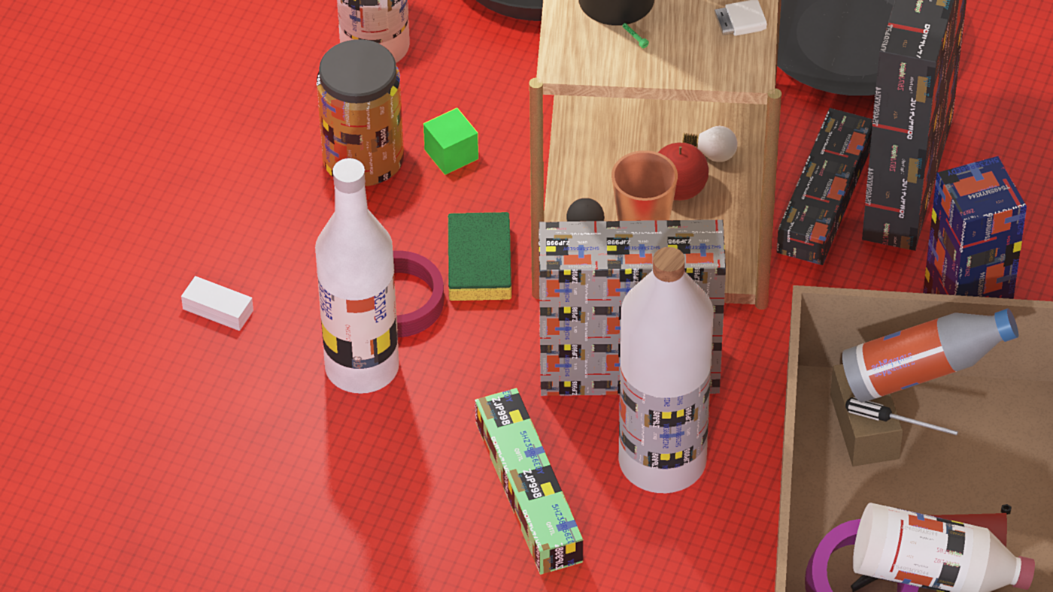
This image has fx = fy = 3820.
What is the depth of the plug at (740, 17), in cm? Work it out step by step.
True size ≈ 4.5 cm
Endpoints: (717, 22), (762, 13)
Size in pixels = √((762 − 717)² + (22 − 13)²) = 46 px
Depth = focal length × true size ÷ size in pixels = 3820 × 4.5 ÷ 46 = 373.7 cm
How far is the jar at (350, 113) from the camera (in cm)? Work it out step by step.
True size ≈ 8.5 cm
Endpoints: (319, 115), (401, 110)
Size in pixels = √((401 − 319)² + (115 − 110)²) = 82 px
Depth = focal length × true size ÷ size in pixels = 3820 × 8.5 ÷ 82 = 396.0 cm
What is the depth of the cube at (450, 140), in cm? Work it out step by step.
True size ≈ 5.8 cm
Endpoints: (439, 116), (462, 166)
Size in pixels = √((462 − 439)² + (166 − 116)²) = 55 px
Depth = focal length × true size ÷ size in pixels = 3820 × 5.8 ÷ 55 = 402.8 cm
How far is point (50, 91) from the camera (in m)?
4.14
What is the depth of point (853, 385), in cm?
374.4
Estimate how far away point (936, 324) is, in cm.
372.5
